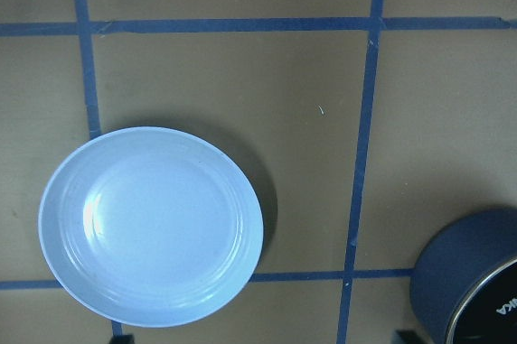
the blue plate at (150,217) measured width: 20.2 centimeters
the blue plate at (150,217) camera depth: 39.7 centimeters
